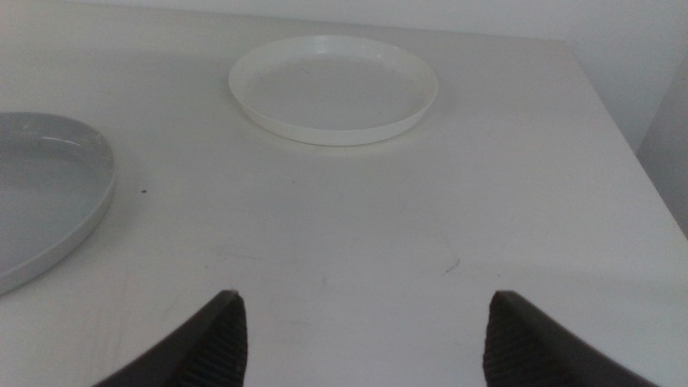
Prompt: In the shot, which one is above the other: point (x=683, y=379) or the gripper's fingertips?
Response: The gripper's fingertips.

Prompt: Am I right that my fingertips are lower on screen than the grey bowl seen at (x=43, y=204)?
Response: Yes.

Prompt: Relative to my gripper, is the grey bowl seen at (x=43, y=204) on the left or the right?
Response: Left.

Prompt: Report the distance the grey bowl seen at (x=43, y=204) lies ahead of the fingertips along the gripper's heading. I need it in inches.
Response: 7.9 inches.

